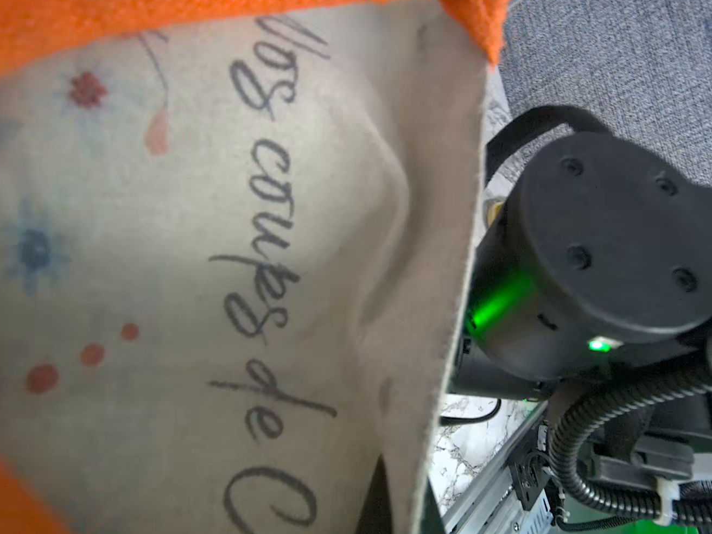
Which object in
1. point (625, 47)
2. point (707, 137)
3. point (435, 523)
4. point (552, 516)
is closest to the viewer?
point (435, 523)

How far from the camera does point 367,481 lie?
0.08 metres

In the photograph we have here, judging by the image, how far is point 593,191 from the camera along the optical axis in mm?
78

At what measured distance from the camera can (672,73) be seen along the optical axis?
1.852ft

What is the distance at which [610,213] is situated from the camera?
0.08m

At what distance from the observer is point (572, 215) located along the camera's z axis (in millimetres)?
77

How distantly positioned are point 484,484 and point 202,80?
472 mm

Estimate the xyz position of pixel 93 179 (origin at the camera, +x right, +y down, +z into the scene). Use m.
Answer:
(-0.054, -0.017, 0.082)

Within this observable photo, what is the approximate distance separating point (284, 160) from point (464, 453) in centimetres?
41.3

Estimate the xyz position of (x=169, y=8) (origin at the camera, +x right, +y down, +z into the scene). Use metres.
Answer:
(-0.035, -0.047, 0.074)

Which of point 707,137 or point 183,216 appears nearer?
point 183,216

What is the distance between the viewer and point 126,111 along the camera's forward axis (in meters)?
0.08

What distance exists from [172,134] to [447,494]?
0.41 metres

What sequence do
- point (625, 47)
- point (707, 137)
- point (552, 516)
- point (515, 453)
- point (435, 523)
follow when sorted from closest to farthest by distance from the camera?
point (435, 523) → point (515, 453) → point (552, 516) → point (707, 137) → point (625, 47)

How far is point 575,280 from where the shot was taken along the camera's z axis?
0.237 ft

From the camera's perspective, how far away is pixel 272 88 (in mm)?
86

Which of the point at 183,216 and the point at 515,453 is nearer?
the point at 183,216

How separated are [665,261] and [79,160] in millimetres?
126

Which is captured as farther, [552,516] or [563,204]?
[552,516]

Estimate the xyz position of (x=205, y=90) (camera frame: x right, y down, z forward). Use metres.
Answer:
(-0.032, -0.036, 0.083)

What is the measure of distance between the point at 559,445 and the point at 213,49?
160 mm

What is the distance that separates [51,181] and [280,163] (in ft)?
0.15

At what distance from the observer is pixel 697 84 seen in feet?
1.79
